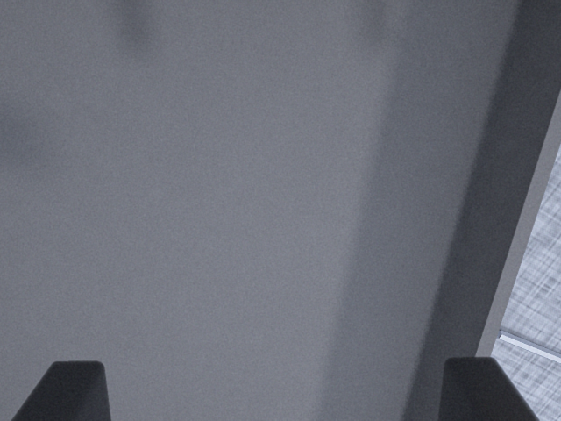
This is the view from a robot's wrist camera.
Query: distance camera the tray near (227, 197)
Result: 19.2 centimeters
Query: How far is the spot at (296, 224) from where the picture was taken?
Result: 19.5 centimeters
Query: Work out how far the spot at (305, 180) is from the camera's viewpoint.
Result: 19.0 centimeters
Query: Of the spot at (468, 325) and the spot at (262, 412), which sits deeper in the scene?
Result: The spot at (262, 412)
